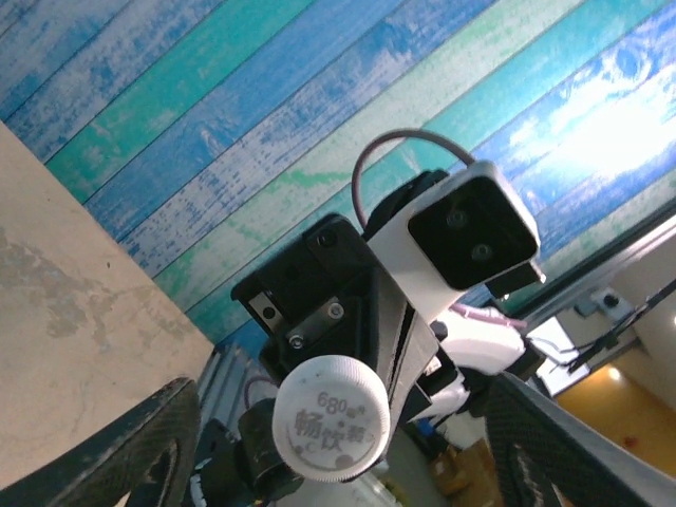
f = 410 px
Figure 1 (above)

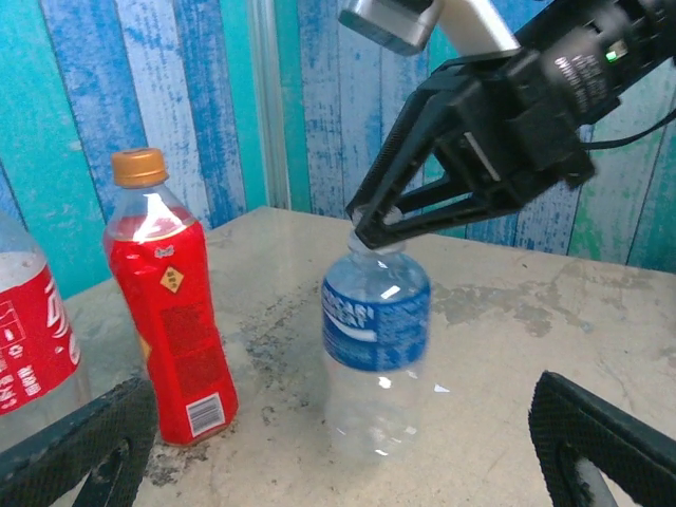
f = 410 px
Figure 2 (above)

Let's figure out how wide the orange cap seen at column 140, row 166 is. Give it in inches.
1.1 in
